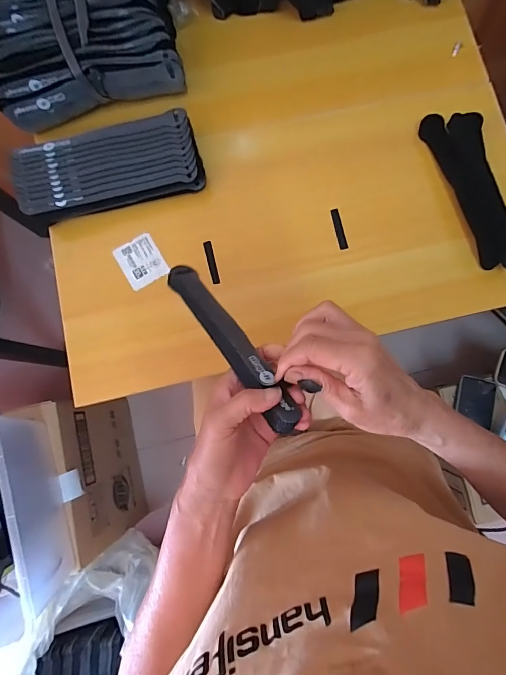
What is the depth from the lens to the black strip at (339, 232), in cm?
46.0
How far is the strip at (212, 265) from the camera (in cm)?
44.9
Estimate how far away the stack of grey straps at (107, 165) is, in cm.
43.9
